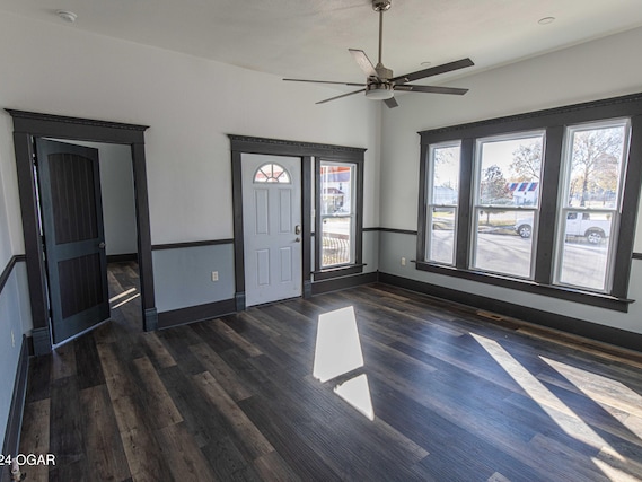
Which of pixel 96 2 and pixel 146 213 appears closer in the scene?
pixel 96 2

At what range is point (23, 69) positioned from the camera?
318 cm

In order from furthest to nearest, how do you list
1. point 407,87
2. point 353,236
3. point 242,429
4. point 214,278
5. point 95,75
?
point 353,236 > point 214,278 > point 95,75 > point 407,87 > point 242,429

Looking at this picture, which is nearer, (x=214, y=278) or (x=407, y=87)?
(x=407, y=87)

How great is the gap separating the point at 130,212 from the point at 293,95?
17.1 feet

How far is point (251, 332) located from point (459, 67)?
322cm

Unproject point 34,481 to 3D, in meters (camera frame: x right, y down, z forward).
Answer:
(-1.53, 1.29, 1.94)

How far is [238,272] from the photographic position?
4.59 meters

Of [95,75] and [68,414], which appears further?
[95,75]

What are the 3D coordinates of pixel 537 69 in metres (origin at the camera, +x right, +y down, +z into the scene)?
(2.41, -1.90, 3.85)

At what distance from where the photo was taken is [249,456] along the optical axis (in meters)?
2.11

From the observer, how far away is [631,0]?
8.85 ft

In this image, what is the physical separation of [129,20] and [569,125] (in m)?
4.41

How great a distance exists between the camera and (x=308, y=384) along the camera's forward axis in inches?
114

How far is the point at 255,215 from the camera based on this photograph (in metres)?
4.69

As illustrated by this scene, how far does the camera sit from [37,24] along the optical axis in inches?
126

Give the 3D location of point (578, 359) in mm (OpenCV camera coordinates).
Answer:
(2404, 1107, 3223)

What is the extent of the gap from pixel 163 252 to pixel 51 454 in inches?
86.5

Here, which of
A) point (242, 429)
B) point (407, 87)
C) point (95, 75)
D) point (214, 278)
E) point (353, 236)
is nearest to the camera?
point (242, 429)

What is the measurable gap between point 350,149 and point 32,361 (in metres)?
4.53

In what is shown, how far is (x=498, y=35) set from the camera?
3345 mm

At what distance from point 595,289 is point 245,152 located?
426cm

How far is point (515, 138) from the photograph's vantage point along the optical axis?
4171 mm
